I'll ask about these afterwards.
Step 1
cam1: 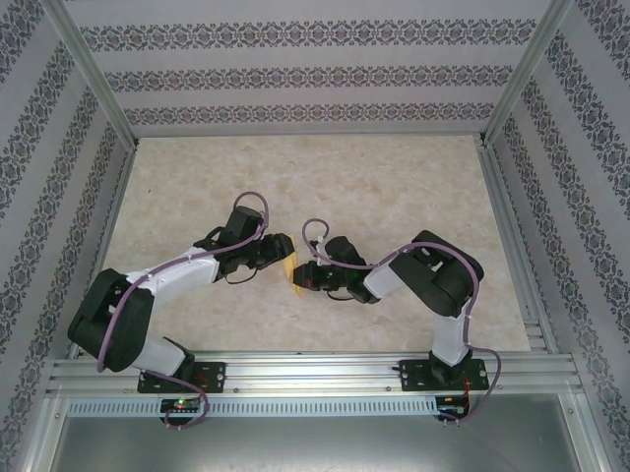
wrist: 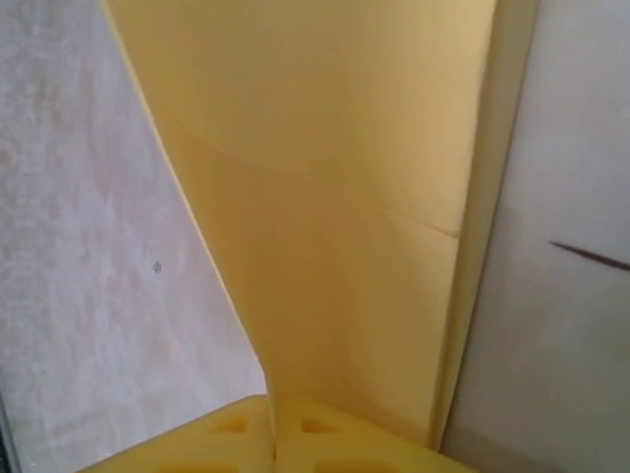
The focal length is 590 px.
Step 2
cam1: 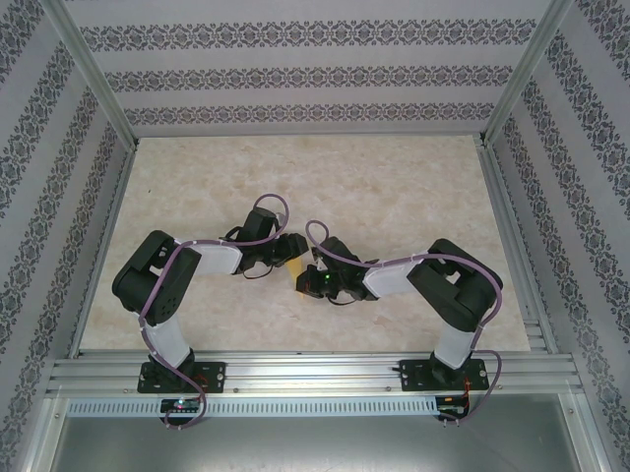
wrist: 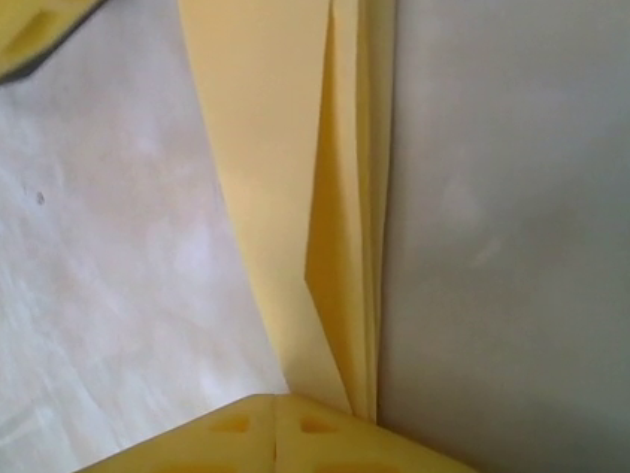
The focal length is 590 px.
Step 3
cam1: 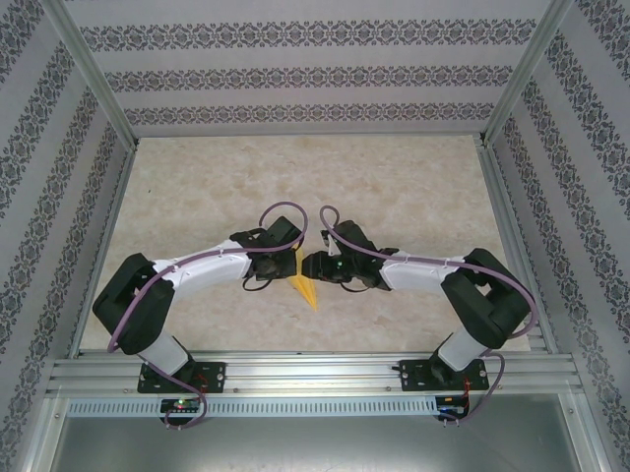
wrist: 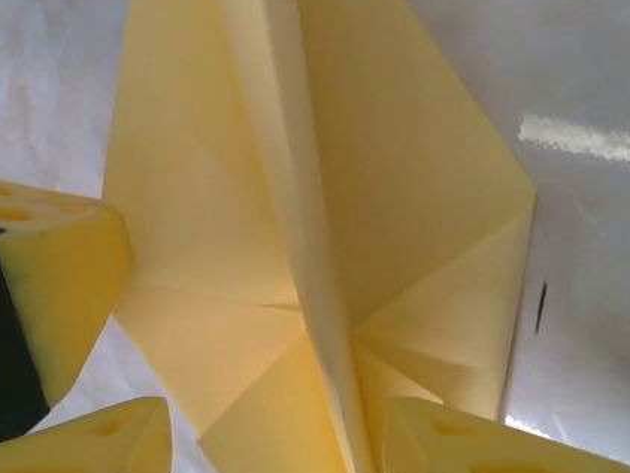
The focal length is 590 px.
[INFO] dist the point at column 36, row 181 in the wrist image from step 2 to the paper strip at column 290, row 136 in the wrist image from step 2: 10 centimeters.
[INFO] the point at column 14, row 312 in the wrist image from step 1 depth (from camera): 32 centimeters.
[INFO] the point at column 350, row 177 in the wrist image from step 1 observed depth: 9 centimeters.
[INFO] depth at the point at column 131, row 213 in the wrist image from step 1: 17 centimeters.
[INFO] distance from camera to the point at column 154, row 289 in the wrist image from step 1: 16 centimeters.
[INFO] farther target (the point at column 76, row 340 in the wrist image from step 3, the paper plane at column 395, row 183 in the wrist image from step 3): The paper plane at column 395, row 183 in the wrist image from step 3.
